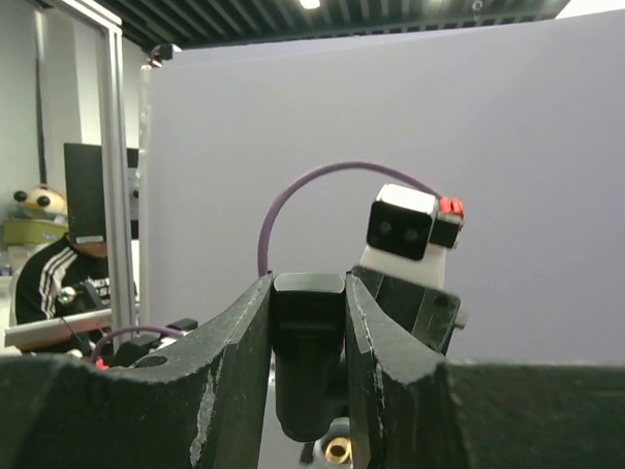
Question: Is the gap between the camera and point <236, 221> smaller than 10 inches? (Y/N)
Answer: N.

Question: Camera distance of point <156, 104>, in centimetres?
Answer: Around 82.8 centimetres.

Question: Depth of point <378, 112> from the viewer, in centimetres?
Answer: Around 70.4 centimetres.

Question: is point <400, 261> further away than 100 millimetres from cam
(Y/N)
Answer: Y.

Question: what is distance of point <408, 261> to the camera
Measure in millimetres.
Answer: Around 275 millimetres.

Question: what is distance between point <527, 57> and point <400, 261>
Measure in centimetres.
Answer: Around 55.3 centimetres.

